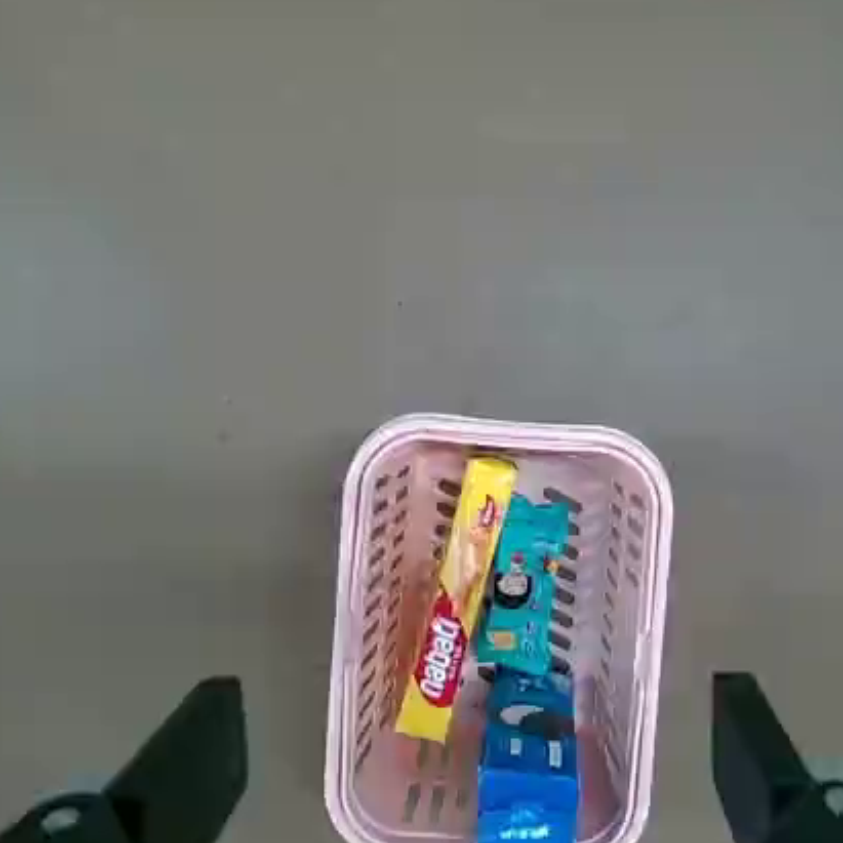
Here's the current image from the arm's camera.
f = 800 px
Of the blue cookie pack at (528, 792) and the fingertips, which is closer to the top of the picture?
the fingertips
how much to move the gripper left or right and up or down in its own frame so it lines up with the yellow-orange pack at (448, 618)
left by 1.9 inches, then down by 5.3 inches
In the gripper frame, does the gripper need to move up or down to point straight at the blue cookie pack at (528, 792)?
down
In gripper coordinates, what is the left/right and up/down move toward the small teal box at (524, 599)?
right by 0.1 inches, then down by 5.7 inches
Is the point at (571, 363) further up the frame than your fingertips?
yes
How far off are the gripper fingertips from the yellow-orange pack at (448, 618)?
15.4 inches
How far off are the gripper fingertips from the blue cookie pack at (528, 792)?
13.6 inches
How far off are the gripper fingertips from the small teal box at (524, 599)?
17.7 inches
